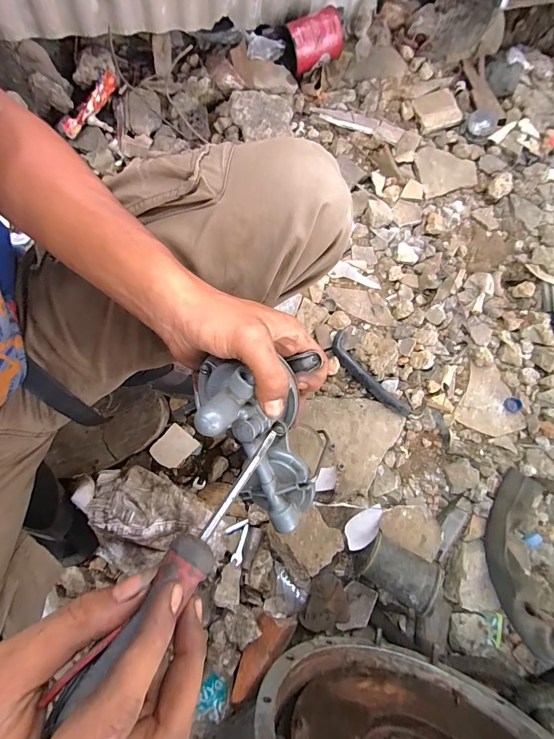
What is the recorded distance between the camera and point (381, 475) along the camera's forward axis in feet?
2.040

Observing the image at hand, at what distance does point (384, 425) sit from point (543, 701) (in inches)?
16.96

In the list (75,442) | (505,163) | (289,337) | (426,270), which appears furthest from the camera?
(505,163)

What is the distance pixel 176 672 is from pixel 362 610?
515 mm

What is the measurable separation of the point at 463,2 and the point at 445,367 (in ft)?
2.789

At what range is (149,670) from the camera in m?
0.135

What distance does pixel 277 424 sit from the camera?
23.9 centimetres

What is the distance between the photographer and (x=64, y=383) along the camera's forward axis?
14.46 inches

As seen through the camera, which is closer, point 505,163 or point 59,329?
point 59,329

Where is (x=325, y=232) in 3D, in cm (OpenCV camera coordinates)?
(3.7, -10.4, 25.3)

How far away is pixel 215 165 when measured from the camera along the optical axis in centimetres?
25.4

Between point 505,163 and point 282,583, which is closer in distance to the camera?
point 282,583

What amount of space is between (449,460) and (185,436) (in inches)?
20.01

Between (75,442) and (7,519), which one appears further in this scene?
(75,442)

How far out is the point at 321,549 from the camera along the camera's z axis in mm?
555

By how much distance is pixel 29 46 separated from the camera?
636 millimetres

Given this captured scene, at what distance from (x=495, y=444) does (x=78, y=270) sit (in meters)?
0.732

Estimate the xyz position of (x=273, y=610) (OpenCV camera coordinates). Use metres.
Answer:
(-0.005, 0.398, 0.550)

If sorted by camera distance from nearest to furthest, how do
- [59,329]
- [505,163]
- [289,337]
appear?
[289,337]
[59,329]
[505,163]

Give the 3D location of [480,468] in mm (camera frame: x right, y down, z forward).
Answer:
(385, 187, 630)

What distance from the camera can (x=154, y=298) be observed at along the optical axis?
23.1 cm

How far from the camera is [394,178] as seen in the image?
0.748m

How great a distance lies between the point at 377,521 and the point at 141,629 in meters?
0.514
